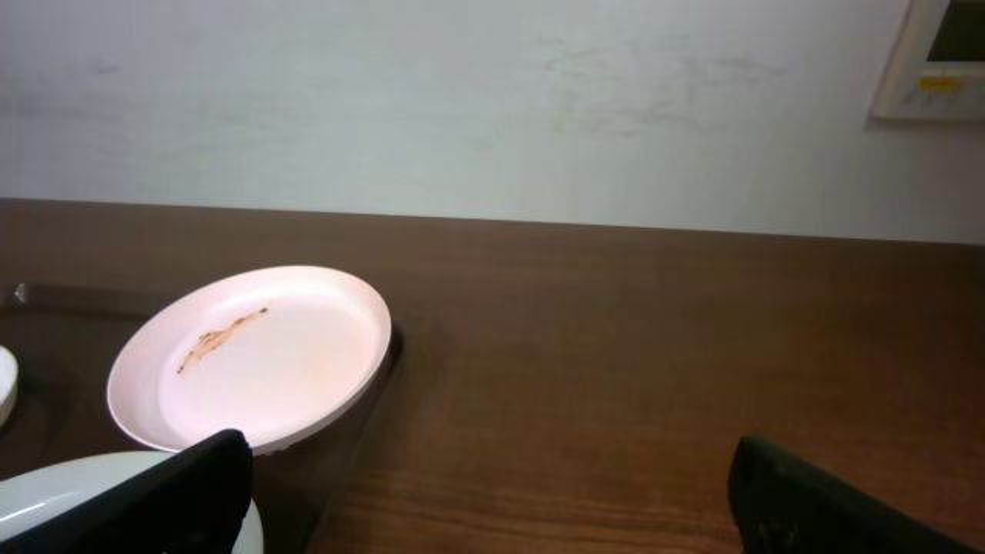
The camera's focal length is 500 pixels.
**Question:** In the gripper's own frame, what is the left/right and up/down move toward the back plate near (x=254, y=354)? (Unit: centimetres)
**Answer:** The gripper should go 17.8cm left and 14.0cm down.

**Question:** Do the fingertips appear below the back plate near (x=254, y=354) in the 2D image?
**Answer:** Yes.

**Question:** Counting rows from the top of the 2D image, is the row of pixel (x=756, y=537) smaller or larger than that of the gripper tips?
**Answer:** The row number is larger for pixel (x=756, y=537).

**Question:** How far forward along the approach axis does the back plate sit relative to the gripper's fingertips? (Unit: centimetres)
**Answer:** 24.4cm ahead.

